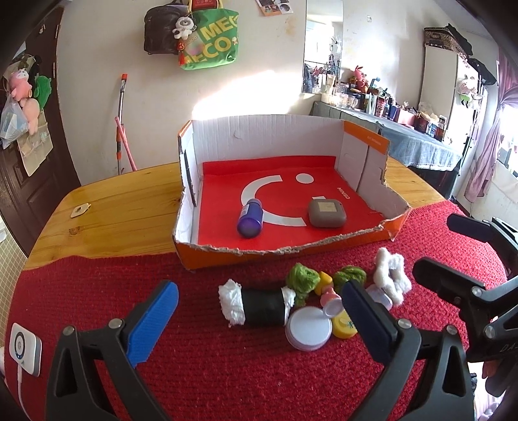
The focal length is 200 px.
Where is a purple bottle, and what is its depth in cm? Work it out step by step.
Position in the image: (251, 218)
Endpoints: (240, 215), (262, 222)
Apparent size = sqrt((262 - 240)^2 + (222 - 215)^2) = 23 px
True size ≈ 2.5 cm
Depth = focal length * true size / apparent size = 200 * 2.5 / 23 = 21.7 cm
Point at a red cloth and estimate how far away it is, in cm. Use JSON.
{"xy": [206, 370], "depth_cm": 12.2}
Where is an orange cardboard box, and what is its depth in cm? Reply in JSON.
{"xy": [360, 152], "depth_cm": 28.6}
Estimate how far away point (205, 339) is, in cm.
14.2
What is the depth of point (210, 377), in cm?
11.8
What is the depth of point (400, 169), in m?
0.444
